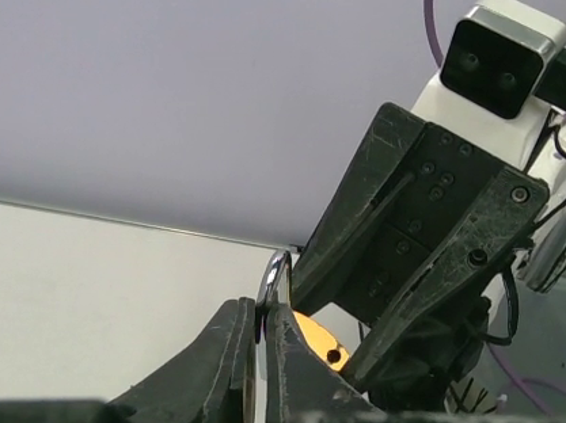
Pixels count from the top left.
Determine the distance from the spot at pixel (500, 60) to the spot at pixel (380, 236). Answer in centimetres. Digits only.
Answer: 9.2
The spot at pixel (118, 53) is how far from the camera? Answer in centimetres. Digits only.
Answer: 67.7
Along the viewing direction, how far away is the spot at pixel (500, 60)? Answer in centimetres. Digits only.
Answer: 22.5
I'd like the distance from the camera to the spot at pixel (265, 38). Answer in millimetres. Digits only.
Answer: 664
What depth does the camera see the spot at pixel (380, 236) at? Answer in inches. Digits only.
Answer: 10.1
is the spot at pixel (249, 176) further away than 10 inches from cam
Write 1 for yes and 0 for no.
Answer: 1
